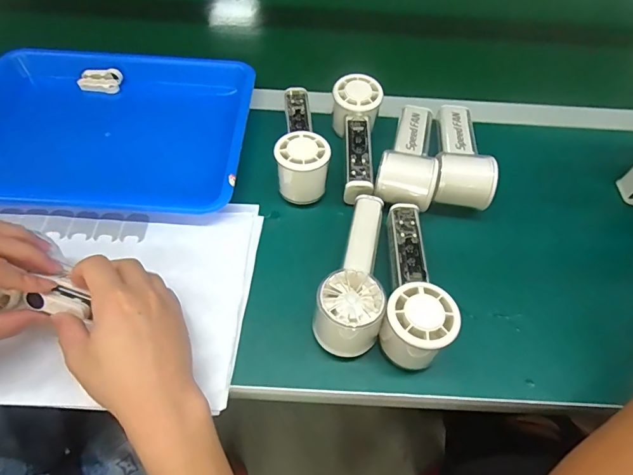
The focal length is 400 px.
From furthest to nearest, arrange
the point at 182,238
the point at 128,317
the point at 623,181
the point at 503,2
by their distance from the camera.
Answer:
the point at 503,2 → the point at 623,181 → the point at 182,238 → the point at 128,317

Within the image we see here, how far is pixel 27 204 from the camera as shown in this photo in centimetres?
42.2

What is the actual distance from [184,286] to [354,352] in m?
0.173

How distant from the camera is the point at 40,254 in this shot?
1.081ft

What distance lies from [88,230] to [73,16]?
0.517 meters

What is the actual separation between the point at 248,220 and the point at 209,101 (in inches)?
9.36

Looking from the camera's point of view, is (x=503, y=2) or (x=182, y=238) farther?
(x=503, y=2)

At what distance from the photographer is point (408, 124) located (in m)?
0.477

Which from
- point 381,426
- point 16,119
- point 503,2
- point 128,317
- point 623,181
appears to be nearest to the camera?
point 128,317

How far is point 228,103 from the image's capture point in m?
0.575

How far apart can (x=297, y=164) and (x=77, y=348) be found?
0.244 metres

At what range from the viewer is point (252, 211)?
43.4 cm

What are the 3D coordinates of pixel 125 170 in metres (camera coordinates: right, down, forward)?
(-0.289, -0.101, 0.605)

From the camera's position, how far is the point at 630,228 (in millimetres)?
441

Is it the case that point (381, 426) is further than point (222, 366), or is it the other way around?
point (381, 426)

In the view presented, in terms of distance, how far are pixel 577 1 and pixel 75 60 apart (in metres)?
0.881

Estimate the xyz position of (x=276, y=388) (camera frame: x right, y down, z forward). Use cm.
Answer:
(-3.4, 12.8, 34.0)

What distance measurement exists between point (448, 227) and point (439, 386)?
16.7cm

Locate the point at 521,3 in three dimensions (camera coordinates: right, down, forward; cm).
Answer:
(40.7, -46.3, 79.1)

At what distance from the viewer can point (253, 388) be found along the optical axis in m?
0.340

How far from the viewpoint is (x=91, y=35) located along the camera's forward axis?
761 millimetres

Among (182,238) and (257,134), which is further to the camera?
(257,134)

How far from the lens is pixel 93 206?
42.2cm
